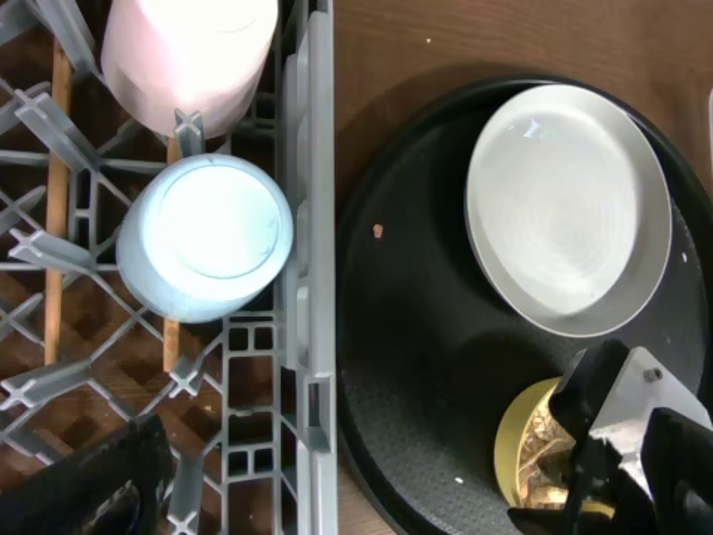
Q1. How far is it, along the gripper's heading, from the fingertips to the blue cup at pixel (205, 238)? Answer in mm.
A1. Approximately 96 millimetres

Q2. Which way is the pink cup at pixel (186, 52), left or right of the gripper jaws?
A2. Left

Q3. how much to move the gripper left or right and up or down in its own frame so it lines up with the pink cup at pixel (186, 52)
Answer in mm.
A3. Left 89 millimetres / up 65 millimetres

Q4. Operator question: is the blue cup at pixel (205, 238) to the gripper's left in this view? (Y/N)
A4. Y

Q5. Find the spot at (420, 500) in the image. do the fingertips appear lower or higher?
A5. Higher

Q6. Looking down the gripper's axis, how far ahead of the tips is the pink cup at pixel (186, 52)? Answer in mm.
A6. Approximately 140 millimetres

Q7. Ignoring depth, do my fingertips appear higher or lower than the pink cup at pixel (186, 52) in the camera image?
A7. Lower

